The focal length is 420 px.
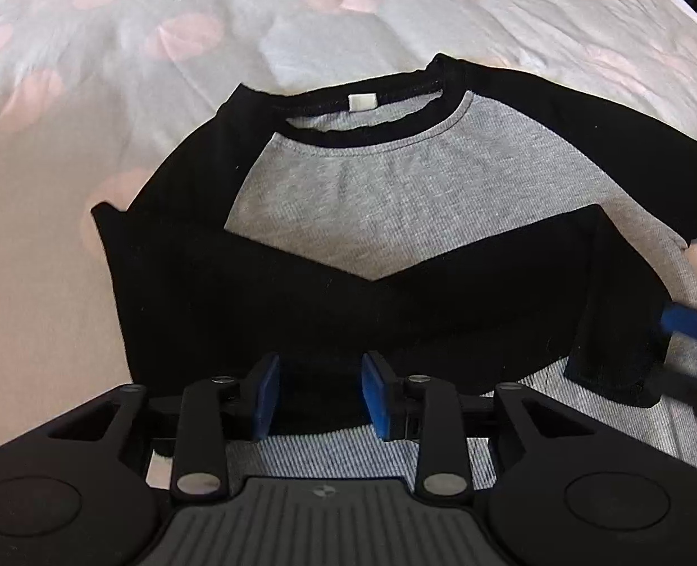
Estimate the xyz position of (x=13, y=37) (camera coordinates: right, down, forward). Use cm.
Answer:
(-37.0, -27.0, 28.9)

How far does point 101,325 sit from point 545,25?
46.1cm

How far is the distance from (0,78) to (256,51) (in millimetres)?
270

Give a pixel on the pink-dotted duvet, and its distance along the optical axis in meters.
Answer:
[153,28], 0.292 meters

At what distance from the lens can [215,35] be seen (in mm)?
291

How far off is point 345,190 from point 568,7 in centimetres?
38.9

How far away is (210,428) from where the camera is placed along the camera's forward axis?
0.256ft

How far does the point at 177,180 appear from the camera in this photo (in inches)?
8.83

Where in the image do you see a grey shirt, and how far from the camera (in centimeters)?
[405, 185], 24.5 centimeters

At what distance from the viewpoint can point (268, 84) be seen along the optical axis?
0.890 ft

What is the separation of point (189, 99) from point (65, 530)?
285 millimetres

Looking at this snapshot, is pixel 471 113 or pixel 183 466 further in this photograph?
pixel 471 113

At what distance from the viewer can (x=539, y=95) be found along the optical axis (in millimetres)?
278

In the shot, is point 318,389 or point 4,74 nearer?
point 318,389

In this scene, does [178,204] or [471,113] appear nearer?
[178,204]

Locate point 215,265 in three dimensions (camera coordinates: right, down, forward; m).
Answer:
(-0.066, -0.009, 0.200)

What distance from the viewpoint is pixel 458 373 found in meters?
0.204

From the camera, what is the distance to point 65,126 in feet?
0.805

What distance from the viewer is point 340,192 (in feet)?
0.788
